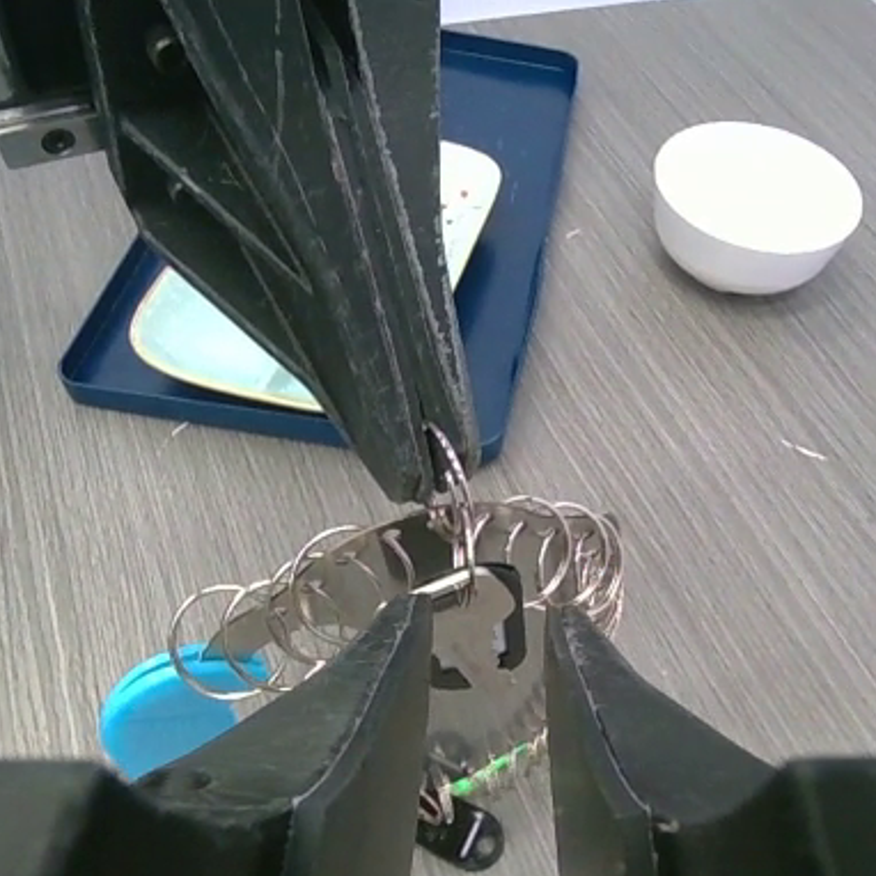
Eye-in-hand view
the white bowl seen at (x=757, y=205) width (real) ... 0.108 m
